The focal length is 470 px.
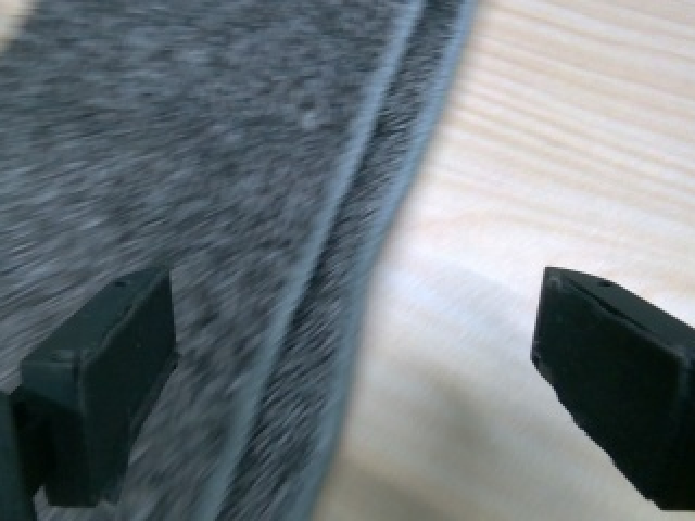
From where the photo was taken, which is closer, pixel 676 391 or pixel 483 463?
pixel 676 391

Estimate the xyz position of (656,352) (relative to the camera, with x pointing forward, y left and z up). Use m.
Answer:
(0.068, -0.043, -0.013)

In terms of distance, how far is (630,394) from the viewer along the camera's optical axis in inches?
2.87

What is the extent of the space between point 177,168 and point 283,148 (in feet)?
0.11

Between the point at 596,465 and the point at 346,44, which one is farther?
the point at 346,44

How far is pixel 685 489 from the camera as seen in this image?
0.222 feet

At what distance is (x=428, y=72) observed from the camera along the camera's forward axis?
0.17 m

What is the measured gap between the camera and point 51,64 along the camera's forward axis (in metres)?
0.16

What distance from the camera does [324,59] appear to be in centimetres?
16.8

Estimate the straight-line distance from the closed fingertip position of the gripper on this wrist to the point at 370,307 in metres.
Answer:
0.02

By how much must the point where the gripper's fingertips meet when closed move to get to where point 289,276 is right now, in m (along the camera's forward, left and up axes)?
(0.019, 0.016, 0.004)

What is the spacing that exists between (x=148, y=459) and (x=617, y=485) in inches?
4.30

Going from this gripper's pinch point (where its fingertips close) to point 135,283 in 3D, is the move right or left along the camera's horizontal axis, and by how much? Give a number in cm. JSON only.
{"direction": "left", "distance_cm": 3.8}

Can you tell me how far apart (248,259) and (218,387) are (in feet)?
0.13

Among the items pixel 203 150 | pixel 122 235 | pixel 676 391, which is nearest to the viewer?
pixel 676 391

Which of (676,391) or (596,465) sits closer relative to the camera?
(676,391)

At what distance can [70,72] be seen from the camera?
0.16 meters

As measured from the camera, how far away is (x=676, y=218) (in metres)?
0.15

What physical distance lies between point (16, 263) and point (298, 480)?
8.9cm

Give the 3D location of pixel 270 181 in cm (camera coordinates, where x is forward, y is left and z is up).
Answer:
(14.4, 2.4, 2.4)

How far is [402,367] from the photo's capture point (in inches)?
4.89

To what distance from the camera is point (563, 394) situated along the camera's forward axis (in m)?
0.09

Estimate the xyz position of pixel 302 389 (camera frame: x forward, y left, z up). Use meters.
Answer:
(0.119, 0.011, -0.033)

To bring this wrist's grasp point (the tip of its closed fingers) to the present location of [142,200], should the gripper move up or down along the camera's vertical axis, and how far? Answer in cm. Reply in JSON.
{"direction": "up", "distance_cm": 2.6}

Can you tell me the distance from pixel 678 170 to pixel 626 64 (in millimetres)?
47

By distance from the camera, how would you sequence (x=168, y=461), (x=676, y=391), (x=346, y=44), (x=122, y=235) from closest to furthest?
(x=676, y=391)
(x=168, y=461)
(x=122, y=235)
(x=346, y=44)

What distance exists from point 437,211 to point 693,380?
8.9 centimetres
